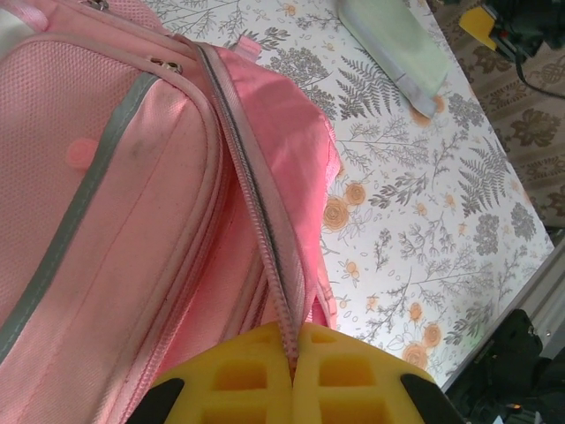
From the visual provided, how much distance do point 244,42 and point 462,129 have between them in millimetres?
346

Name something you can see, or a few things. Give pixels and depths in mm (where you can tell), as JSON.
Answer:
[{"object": "bag", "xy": [133, 203]}, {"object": "green case", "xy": [397, 49], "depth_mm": 431}]

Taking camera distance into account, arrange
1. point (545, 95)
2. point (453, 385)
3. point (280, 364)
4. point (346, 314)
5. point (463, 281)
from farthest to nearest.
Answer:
point (545, 95) → point (463, 281) → point (453, 385) → point (346, 314) → point (280, 364)

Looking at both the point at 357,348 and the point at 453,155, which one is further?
the point at 453,155

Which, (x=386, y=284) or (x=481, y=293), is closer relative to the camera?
(x=386, y=284)

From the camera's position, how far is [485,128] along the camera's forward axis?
1.773 ft

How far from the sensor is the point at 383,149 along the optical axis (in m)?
0.446

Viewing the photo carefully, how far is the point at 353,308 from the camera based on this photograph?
38.6 centimetres

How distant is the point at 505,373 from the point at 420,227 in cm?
20.2

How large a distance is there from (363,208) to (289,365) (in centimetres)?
36.1

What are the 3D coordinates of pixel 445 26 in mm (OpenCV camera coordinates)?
(278, -322, 591)

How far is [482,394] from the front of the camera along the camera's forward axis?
0.425 m

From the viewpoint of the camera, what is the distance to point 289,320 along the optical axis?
8.0 centimetres

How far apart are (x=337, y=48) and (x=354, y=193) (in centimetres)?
19.3

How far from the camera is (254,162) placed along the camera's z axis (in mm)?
95

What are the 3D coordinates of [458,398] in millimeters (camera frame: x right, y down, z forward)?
(211, 227, 415)

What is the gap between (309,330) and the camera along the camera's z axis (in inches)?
3.26

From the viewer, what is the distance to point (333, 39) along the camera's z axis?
0.443 metres
